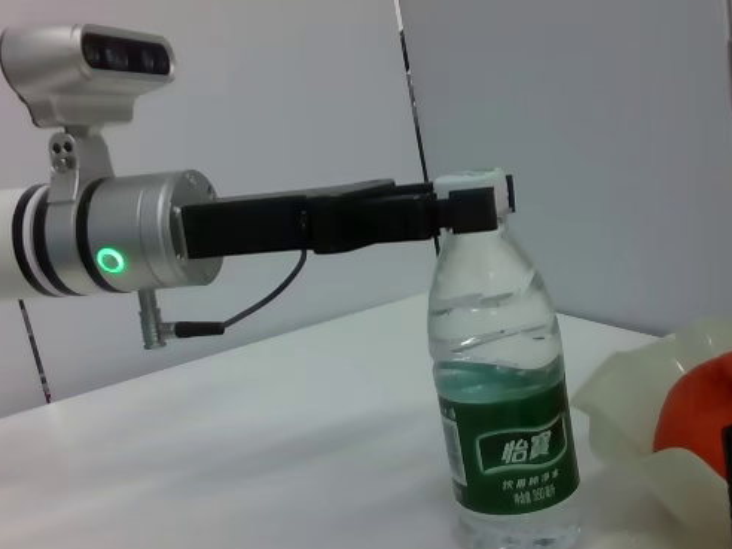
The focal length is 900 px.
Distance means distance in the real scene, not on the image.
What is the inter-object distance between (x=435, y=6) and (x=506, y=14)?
0.11 m

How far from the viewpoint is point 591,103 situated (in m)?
0.69

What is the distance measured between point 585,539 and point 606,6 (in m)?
0.40

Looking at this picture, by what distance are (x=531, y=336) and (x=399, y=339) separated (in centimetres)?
41.5

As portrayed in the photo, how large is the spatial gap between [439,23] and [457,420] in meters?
0.54

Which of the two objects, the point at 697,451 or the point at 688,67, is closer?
the point at 697,451

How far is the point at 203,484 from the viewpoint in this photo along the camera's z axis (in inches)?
22.18

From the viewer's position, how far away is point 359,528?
46.7cm

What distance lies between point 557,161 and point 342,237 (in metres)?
0.39

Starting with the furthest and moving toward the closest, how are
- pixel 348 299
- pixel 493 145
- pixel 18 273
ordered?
pixel 348 299 > pixel 493 145 > pixel 18 273

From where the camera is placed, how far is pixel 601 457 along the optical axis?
392 millimetres

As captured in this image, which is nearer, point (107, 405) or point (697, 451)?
point (697, 451)

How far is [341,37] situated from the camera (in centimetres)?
87.7

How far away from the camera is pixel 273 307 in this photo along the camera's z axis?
89.3 centimetres

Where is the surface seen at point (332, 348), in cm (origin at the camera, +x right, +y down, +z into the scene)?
(-3.0, 6.6, 80.3)

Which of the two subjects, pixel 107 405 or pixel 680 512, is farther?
pixel 107 405

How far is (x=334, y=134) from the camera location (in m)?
0.89

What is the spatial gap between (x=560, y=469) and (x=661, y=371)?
0.12 metres

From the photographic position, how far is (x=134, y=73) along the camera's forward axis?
43.1 cm

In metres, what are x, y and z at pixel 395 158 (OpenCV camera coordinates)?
(0.029, -0.118, 0.914)

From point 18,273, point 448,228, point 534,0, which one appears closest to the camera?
point 448,228

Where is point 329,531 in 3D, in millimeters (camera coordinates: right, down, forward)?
(-19, 134, 471)

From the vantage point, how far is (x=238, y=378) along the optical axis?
0.77m
